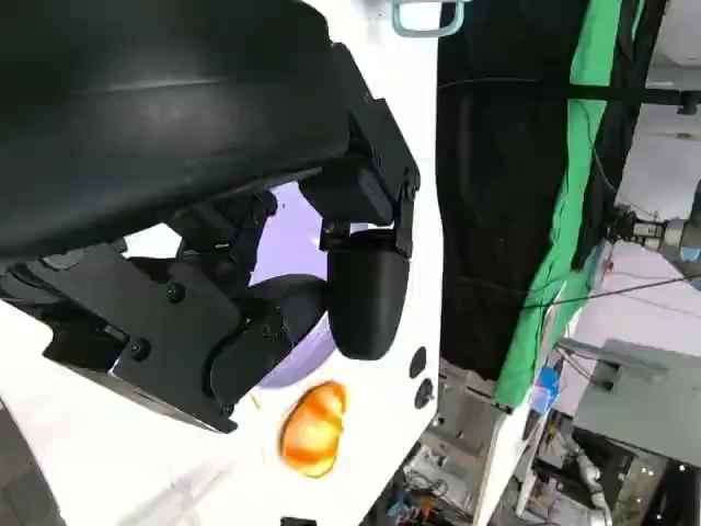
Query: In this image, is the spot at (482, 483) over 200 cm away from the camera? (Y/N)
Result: N
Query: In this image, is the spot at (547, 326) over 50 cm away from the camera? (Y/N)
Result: Y
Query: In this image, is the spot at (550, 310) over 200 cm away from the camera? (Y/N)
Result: N
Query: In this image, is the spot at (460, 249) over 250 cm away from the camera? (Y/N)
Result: N
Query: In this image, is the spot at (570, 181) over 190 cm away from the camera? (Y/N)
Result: N
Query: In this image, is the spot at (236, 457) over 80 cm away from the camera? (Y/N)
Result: N
